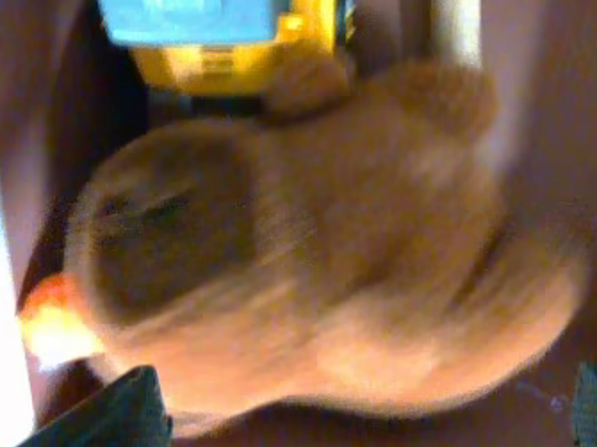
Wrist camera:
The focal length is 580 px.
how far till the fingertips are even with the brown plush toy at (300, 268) 2.9 cm
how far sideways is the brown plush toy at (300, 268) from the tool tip 1.5 cm to the left
